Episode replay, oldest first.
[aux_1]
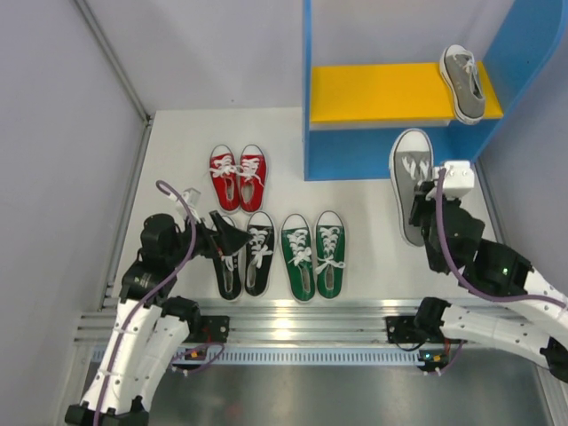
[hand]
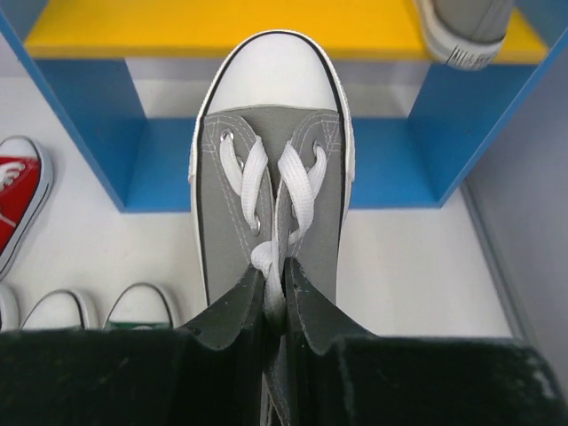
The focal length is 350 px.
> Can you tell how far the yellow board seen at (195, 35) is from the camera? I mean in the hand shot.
~31.7 cm
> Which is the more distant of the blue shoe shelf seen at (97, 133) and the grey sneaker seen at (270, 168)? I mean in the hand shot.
The blue shoe shelf
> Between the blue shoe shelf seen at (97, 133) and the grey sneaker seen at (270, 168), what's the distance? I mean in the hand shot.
~37.8 cm
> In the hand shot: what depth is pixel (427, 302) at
~47.6 cm
